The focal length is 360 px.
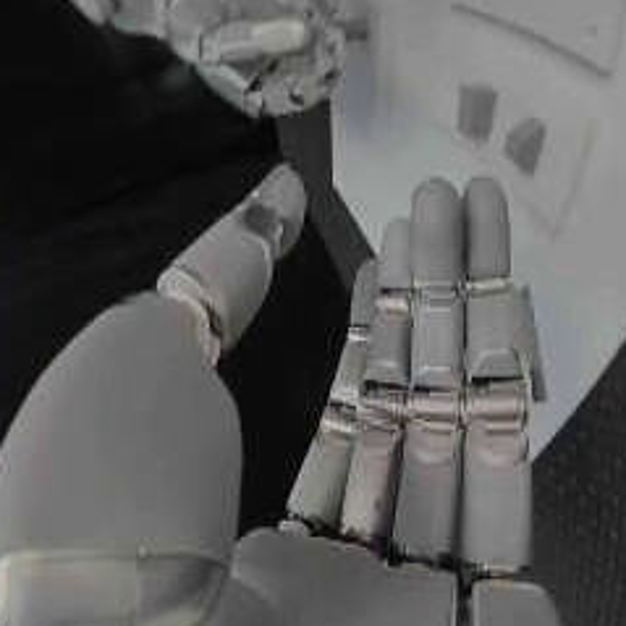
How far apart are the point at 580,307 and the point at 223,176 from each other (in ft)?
5.239

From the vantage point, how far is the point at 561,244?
0.585 feet

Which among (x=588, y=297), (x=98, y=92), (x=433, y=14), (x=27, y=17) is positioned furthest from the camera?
(x=98, y=92)

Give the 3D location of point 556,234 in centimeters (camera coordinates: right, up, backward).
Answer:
(14.1, 3.7, -18.0)

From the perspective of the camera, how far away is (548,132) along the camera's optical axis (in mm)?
166

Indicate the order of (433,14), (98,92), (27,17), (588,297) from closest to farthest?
(588,297)
(433,14)
(27,17)
(98,92)

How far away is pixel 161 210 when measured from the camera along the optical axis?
151.1cm

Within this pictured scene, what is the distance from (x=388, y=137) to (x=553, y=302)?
8.43 inches

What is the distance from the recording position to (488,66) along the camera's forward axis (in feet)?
0.639

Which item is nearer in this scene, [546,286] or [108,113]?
[546,286]

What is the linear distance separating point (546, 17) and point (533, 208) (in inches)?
3.47

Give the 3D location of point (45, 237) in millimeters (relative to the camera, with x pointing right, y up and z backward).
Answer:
(-1356, 330, -1488)

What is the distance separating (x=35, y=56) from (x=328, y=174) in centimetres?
122.0

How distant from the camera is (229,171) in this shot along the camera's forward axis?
1593mm

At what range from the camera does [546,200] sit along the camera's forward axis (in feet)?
0.596

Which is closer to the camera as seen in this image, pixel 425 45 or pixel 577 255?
pixel 577 255

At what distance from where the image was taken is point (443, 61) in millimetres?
234

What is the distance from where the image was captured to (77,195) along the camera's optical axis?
142.1 centimetres

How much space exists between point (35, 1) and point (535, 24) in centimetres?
138.4

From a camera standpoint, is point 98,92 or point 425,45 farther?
point 98,92

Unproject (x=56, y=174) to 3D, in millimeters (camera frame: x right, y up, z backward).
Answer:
(-1138, 520, -1297)

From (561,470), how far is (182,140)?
5.190 ft

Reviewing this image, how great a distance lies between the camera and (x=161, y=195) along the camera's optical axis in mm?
1572
